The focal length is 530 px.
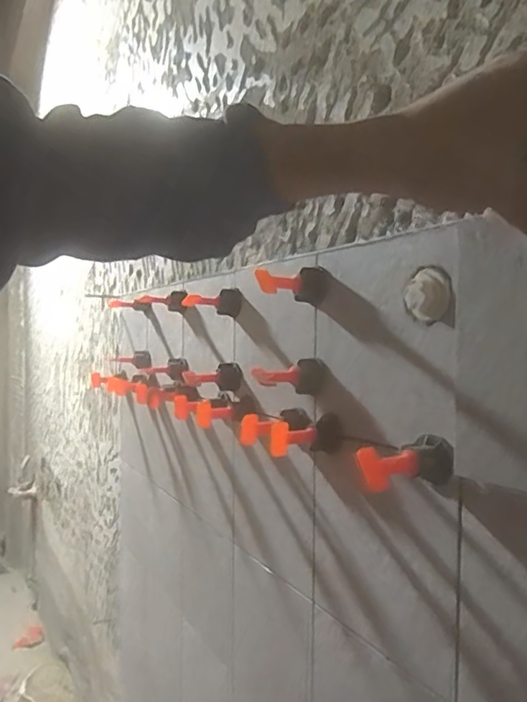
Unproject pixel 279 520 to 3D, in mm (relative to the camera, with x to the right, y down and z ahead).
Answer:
(15, 161, 502)

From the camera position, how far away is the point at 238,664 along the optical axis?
1.891 feet

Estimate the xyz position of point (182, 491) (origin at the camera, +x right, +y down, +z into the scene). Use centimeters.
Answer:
(-10.7, 18.7, 70.6)

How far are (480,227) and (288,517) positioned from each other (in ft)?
1.00

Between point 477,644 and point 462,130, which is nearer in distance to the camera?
point 462,130

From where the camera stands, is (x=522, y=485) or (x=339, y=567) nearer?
(x=522, y=485)

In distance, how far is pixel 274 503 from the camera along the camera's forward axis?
0.51 meters

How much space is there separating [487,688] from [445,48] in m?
0.40

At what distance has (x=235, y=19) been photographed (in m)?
0.61

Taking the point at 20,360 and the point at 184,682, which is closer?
the point at 184,682

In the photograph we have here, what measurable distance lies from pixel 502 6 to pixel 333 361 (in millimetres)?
257

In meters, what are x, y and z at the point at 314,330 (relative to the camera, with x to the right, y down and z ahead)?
(0.044, -0.017, 0.450)

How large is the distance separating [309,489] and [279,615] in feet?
0.45

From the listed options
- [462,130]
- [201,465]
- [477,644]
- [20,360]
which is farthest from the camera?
[20,360]

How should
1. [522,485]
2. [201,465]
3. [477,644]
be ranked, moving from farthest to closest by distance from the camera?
[201,465]
[477,644]
[522,485]

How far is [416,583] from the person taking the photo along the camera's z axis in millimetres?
355

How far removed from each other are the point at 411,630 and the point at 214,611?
0.33 meters

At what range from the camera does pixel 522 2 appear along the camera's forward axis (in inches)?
12.19

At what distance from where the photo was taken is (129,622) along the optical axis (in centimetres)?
99.6

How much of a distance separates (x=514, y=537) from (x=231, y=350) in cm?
35.2

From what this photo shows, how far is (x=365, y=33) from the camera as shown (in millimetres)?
426

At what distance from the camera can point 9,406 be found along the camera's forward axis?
2439mm

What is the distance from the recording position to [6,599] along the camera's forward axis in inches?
82.57
